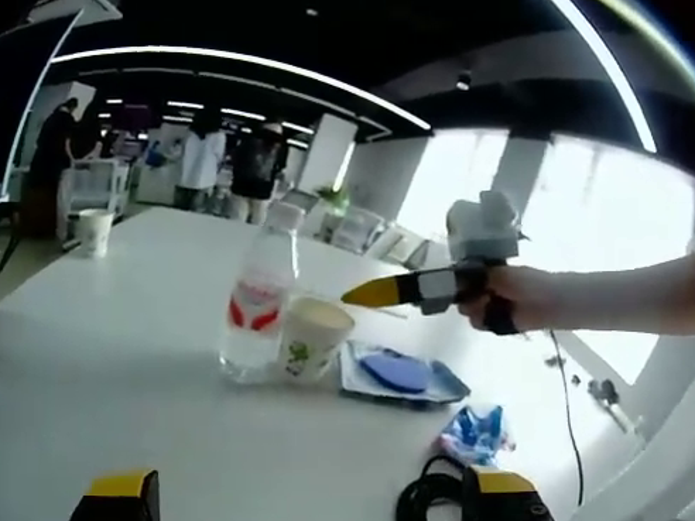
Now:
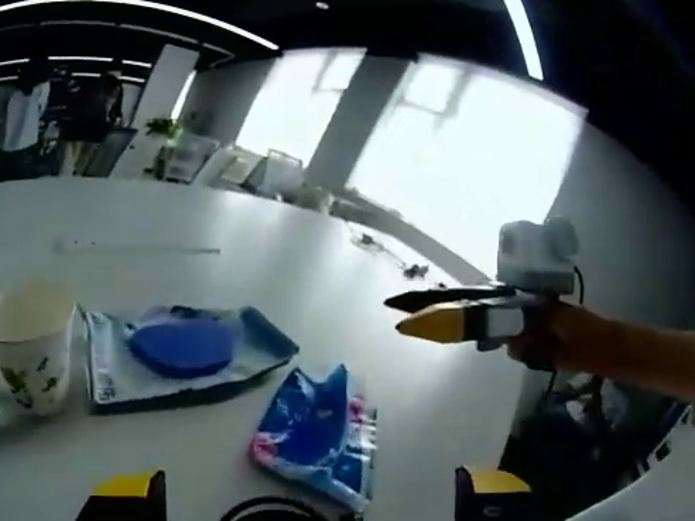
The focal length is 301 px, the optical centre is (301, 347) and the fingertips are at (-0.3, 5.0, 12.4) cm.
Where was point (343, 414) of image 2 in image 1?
[497, 435]
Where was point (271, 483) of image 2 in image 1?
[446, 463]
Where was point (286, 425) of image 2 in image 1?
[459, 436]
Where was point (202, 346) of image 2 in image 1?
[409, 376]
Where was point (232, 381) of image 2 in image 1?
[429, 400]
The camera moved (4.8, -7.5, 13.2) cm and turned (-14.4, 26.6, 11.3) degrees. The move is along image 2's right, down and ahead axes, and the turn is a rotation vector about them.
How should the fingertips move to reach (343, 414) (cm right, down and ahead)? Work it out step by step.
Same point in image 1: (497, 435)
Lens distortion: too large to triangulate
Depth ≈ 26.3 cm
Right of the camera ≈ 3.8 cm
Down from the camera ≈ 6.0 cm
From the fingertips = (right, down, depth) − fingertips = (3.8, 6.0, 26.3) − (-0.3, 5.0, 12.4) = (4.1, 1.0, 13.9) cm
Is that point where the fingertips would close? no
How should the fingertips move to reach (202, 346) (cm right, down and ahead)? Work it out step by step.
Same point in image 1: (409, 376)
Lens distortion: too large to triangulate
Depth ≈ 28.8 cm
Right of the camera ≈ -9.8 cm
Down from the camera ≈ 0.0 cm
From the fingertips = (right, down, depth) − fingertips = (-9.8, 0.0, 28.8) − (-0.3, 5.0, 12.4) = (-9.5, -5.0, 16.4) cm
Is that point where the fingertips would close? no
